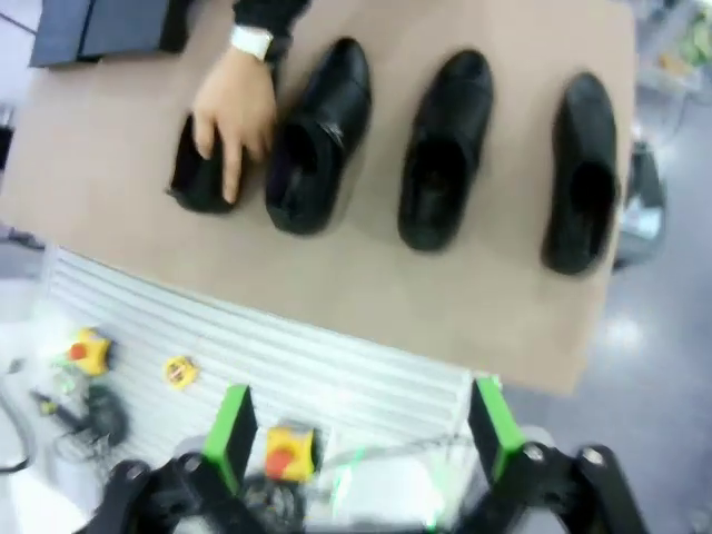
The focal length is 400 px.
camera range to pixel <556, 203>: 39.8 centimetres.
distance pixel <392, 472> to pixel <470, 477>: 13.1 centimetres.
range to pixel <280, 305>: 52.6 centimetres.
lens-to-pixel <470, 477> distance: 59.3 centimetres.
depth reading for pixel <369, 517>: 60.9 centimetres.
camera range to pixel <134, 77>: 57.9 centimetres.
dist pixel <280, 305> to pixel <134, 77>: 49.2 centimetres.
